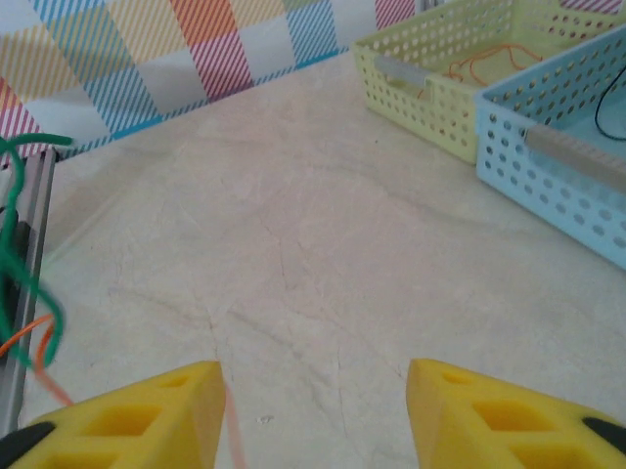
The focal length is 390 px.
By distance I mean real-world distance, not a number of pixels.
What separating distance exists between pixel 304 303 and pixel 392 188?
0.15 metres

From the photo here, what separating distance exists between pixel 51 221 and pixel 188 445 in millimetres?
490

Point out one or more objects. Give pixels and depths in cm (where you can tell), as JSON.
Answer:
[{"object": "very thin pale orange-pink wire", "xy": [233, 430]}, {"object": "pale stone-look worktop", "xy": [322, 255], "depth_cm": 33.5}]

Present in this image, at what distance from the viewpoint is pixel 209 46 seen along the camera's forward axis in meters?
0.63

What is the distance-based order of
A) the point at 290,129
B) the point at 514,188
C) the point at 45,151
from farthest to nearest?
the point at 45,151, the point at 290,129, the point at 514,188

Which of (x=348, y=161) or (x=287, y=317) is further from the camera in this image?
(x=348, y=161)

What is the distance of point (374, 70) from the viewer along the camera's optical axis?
441mm

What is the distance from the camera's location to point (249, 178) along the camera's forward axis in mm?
444

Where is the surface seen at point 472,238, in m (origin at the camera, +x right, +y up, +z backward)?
(0.135, -0.002, -0.315)

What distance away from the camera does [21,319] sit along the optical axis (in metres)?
0.35

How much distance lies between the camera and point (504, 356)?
242 mm

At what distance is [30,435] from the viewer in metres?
0.06

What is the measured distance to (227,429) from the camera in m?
0.24

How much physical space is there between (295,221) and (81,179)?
13.37 inches

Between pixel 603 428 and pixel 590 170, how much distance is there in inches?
9.01

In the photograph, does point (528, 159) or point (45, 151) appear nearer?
point (528, 159)

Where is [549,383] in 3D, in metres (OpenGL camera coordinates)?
(0.143, -0.088, -0.226)

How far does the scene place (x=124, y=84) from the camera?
0.61m
